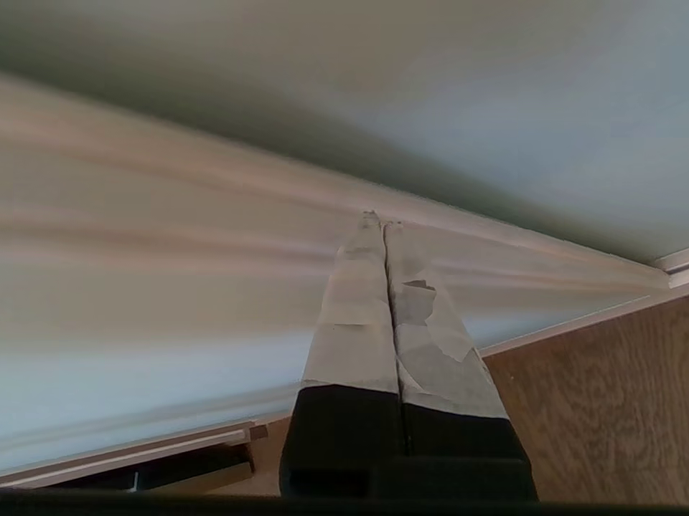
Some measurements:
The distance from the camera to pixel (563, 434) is 0.791 metres.
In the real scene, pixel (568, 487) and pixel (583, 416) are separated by 0.126 metres, point to point.
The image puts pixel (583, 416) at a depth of 0.775 metres.
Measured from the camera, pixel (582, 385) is 0.781 metres away.
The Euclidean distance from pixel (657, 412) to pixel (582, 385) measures 0.110 metres.
